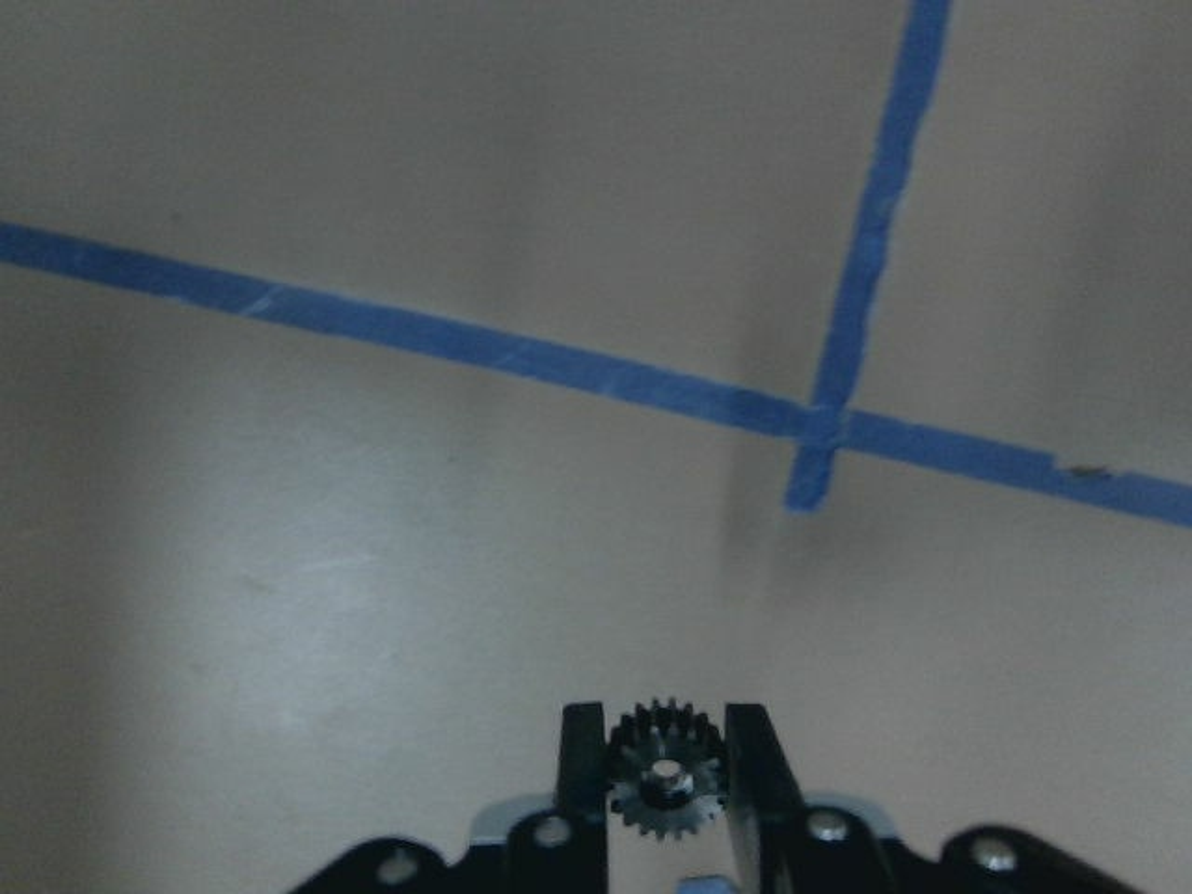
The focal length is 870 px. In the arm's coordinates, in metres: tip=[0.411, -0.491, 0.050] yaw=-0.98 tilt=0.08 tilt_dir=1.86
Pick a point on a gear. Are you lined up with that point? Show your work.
Gear: at (663, 745)
Spot straight below the gripper: (663, 758)
Gap right in the picture: about 0.000 m
Gap up in the picture: about 0.007 m
Picture right, in the arm's axes = (cos(yaw), sin(yaw)) = (cos(-0.98), sin(-0.98)) = (0.557, -0.830)
Picture up, in the arm's axes = (-sin(yaw), cos(yaw)) = (0.830, 0.557)
Move = gap right * picture right + gap up * picture up = 0.000 * (0.557, -0.830) + 0.007 * (0.830, 0.557) = (0.006, 0.004) m
New position = tip + move = (0.411, -0.491) + (0.006, 0.004) = (0.417, -0.487) m
Distance to move = sqrt(0.006^2 + 0.004^2) = 0.007 m
Lined up (within 0.02 m)? 0.007 < 0.02, so yes
